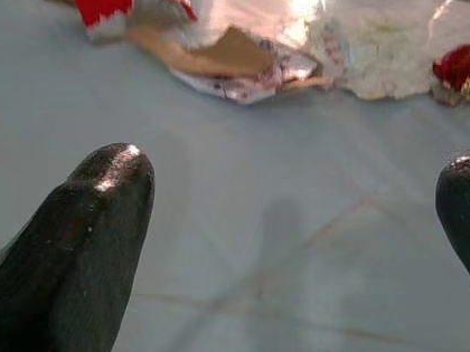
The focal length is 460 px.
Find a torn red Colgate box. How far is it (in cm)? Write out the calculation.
Pixel: (112, 3)
Opposite edges: (67, 5), (193, 10)
Size in the image = sqrt((193 - 67)^2 + (10 - 5)^2) = 126 px
True size ≈ 10.9 cm
Depth = focal length * true size / size in the image = 460 * 10.9 / 126 = 39.8 cm
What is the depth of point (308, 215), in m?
0.254
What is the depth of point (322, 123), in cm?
34.2
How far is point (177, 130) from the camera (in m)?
0.293
